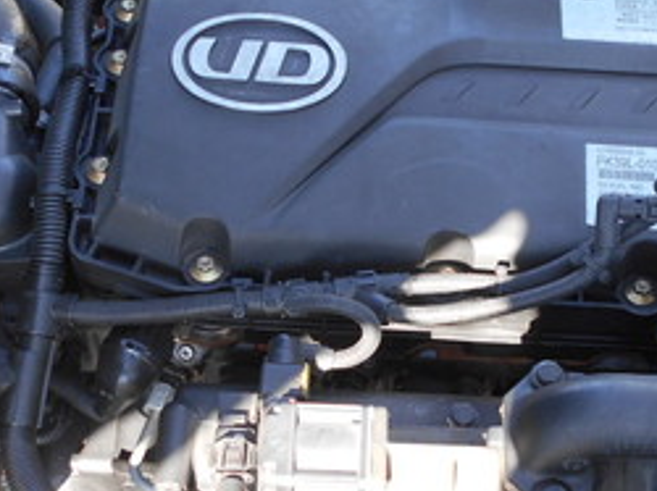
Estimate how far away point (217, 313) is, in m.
0.968
